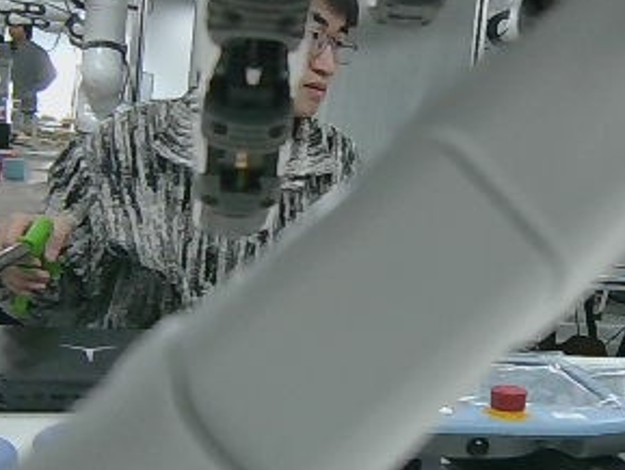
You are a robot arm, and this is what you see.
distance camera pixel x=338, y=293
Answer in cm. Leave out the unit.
7.3
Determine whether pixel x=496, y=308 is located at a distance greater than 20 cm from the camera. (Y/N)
N
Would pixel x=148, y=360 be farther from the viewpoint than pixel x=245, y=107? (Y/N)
N
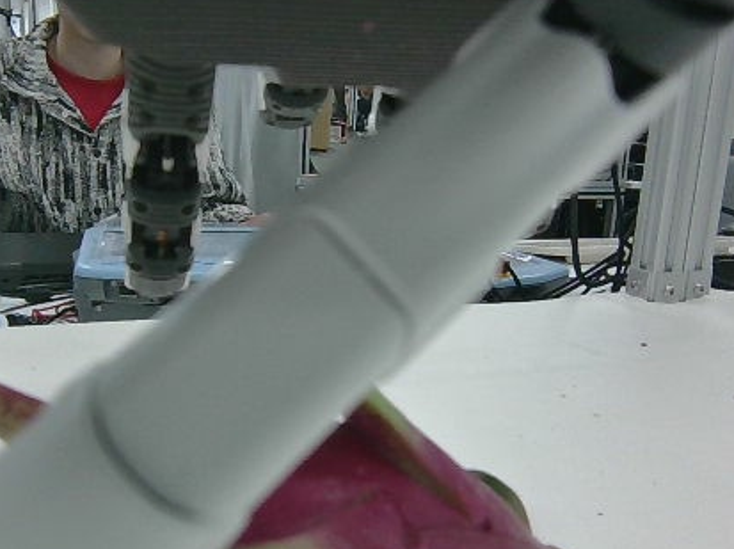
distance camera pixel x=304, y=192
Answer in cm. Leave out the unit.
6.9
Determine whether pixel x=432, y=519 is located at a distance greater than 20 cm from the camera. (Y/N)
N
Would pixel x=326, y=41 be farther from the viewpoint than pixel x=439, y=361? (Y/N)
N
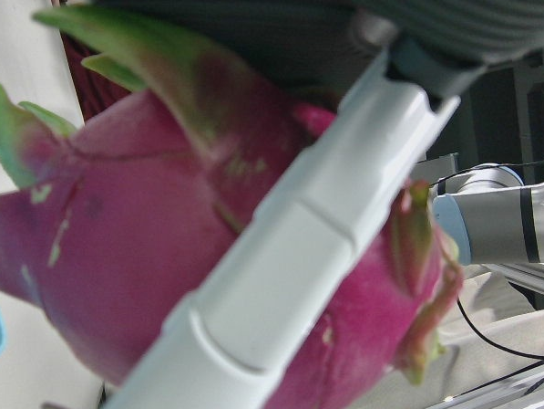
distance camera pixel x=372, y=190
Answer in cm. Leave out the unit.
7.0
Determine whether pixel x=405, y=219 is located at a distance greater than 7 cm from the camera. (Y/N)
Y
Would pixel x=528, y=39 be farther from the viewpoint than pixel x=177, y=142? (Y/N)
N
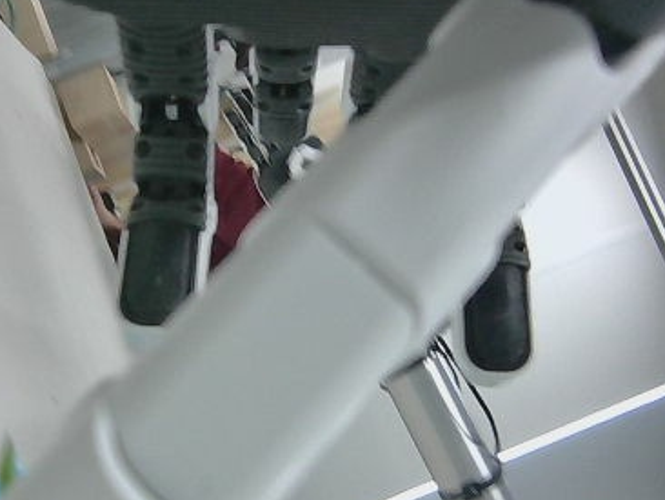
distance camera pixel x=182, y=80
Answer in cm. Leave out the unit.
18.3
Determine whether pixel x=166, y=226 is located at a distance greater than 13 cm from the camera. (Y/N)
Y
